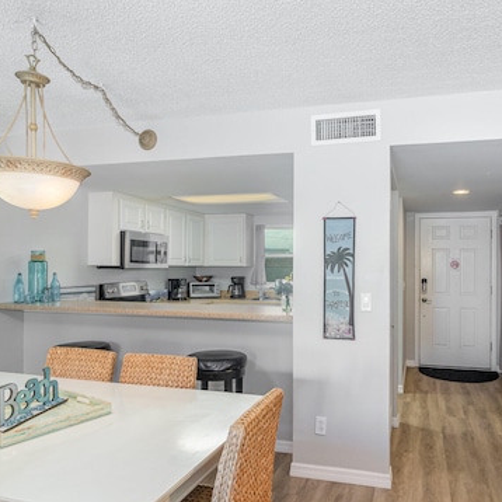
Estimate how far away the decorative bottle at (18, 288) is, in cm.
345.5
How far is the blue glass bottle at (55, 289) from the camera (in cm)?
364.5
